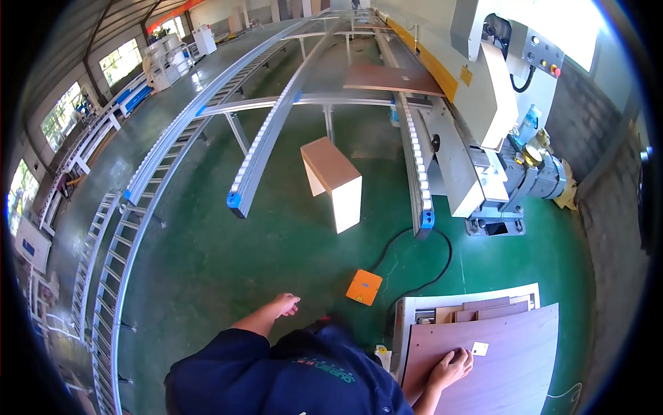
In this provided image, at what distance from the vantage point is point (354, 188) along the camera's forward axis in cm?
130.5

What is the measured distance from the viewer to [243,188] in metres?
0.753

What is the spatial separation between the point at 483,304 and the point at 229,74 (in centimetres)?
257.0

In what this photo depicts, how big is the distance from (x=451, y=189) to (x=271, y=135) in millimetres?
939

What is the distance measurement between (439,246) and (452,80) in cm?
123.3

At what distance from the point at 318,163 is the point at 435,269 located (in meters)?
1.167

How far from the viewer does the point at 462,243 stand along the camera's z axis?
1.525 m

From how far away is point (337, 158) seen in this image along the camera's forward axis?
1332mm

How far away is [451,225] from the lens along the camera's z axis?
62.74 inches

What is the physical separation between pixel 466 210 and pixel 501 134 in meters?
0.414

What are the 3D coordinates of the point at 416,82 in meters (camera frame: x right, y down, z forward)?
(0.526, -0.748, 1.106)

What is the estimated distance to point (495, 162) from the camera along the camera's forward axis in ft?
2.380

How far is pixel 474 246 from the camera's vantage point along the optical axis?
1.499 meters

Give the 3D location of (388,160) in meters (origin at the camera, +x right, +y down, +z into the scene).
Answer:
(0.535, -0.391, 1.950)

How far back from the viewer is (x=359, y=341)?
1174 mm

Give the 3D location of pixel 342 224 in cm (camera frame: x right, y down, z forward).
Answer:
(7.0, 16.5, 151.8)

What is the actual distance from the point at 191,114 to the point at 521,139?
2.287 meters

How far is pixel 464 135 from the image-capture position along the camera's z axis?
2.677 ft
